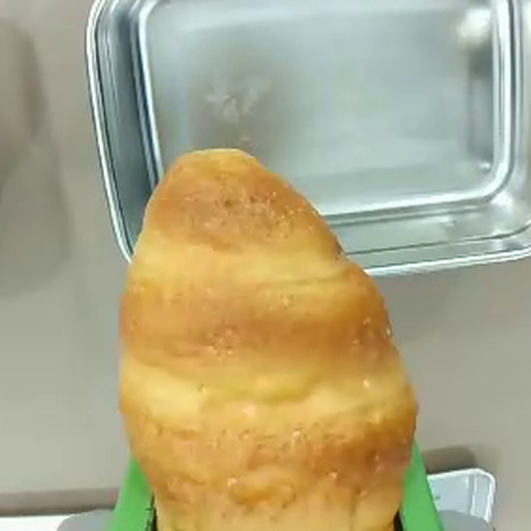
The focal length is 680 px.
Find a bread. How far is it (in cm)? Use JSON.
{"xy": [266, 400], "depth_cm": 10.3}
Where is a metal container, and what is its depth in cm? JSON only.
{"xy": [400, 74], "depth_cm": 28.7}
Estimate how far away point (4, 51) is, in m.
0.271
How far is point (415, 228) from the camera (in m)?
0.290
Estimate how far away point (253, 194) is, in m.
0.109
